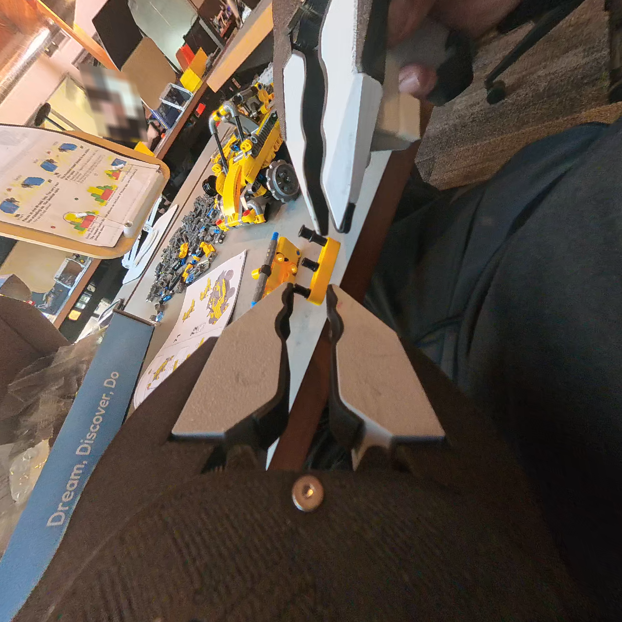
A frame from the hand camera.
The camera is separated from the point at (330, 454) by 20 centimetres.
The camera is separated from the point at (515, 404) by 10 centimetres.
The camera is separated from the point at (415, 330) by 25 centimetres.
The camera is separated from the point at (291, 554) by 4 centimetres.
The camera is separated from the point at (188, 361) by 8 centimetres.
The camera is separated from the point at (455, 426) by 7 centimetres.
